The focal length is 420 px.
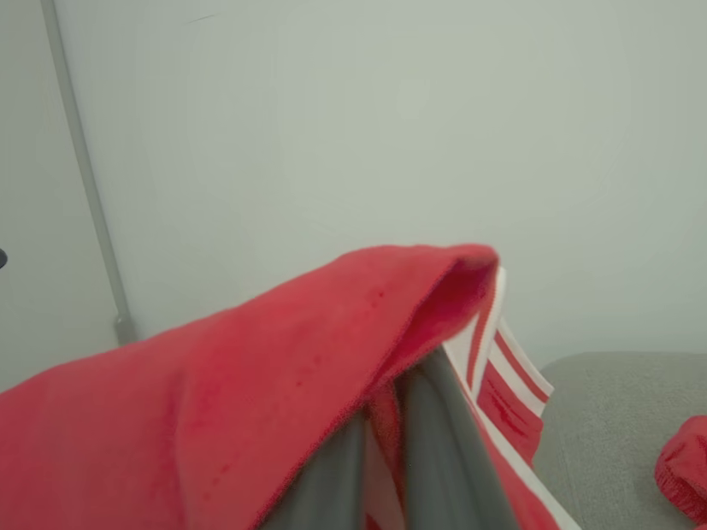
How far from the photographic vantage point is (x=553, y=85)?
0.66m

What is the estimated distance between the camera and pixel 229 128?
34.03 inches

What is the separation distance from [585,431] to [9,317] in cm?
97.9

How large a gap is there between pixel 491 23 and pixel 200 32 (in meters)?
0.51

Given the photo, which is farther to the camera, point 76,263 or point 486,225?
point 76,263

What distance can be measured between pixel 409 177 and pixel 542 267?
0.29 metres

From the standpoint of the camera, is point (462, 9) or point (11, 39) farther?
point (11, 39)

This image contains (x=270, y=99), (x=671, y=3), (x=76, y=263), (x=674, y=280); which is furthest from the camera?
(x=76, y=263)

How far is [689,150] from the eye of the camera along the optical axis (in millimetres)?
629

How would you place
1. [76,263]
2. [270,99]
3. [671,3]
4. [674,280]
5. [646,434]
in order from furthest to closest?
[76,263] > [270,99] > [674,280] > [671,3] > [646,434]

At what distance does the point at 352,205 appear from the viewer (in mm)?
827

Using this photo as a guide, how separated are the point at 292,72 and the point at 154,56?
11.51 inches

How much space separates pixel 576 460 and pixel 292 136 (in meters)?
0.70

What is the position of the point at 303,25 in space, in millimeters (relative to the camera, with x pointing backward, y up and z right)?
(-751, 403, -84)

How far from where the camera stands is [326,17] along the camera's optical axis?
0.74 metres

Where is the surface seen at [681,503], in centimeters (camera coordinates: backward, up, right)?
(-27.0, -16.9, 23.4)

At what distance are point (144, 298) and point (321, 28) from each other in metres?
0.74

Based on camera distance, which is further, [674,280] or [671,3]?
[674,280]

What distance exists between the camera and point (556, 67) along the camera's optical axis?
0.66 metres

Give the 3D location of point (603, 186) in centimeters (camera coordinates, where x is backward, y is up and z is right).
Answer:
(-68.1, 12.7, 40.6)

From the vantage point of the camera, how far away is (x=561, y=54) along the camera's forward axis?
0.65 meters

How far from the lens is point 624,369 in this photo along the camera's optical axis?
1.561 feet

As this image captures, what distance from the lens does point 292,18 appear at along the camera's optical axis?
29.61 inches
